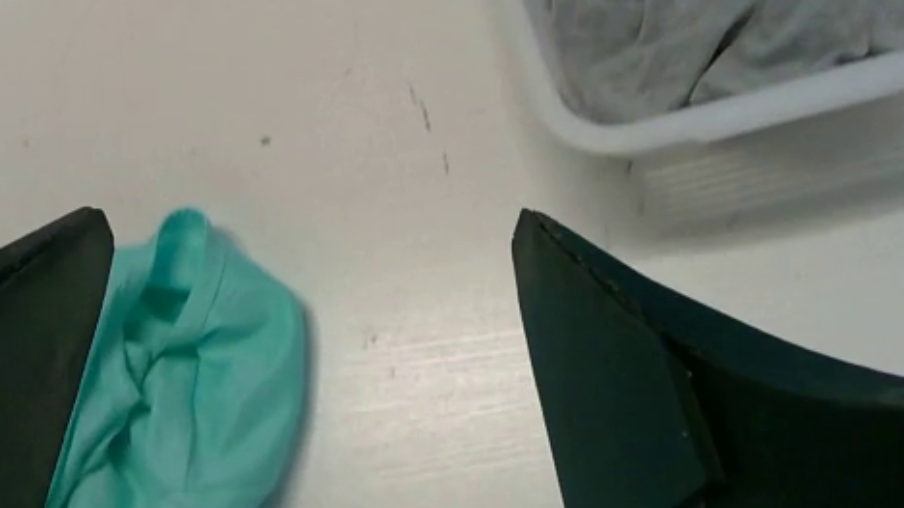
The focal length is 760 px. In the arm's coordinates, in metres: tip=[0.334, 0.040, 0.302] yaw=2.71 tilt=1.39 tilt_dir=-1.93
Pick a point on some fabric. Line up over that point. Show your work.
Fabric: at (190, 404)
Going straight down, the gripper lands at: (518, 429)
Offset right in the image ≈ -0.178 m
Offset up in the image ≈ 0.015 m
Image right, in the arm's axes = (cos(yaw), sin(yaw)) = (cos(2.71), sin(2.71)) = (-0.908, 0.418)
Image up, in the arm's axes = (-sin(yaw), cos(yaw)) = (-0.418, -0.908)
Move = offset right × image right + offset up × image up = -0.178 × (-0.908, 0.418) + 0.015 × (-0.418, -0.908) = (0.155, -0.088) m
New position = tip + move = (0.334, 0.040) + (0.155, -0.088) = (0.489, -0.048) m
Length of the move = √(0.155² + (-0.088)²) = 0.178 m
Lined up to begin with (within 0.02 m)? 0.178 ≥ 0.02, so no
